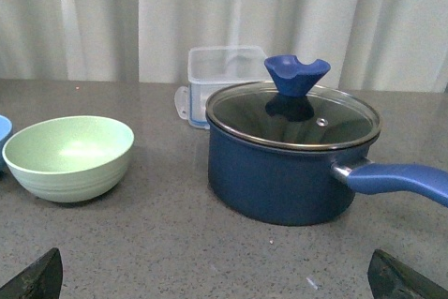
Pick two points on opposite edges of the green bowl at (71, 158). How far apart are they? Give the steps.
True size ≈ 12.4 cm
Edges: (5, 159), (129, 159)
Size in pixels = 129 − 5 = 124 px
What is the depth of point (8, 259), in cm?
32.3
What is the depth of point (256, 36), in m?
0.695
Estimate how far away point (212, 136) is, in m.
0.375
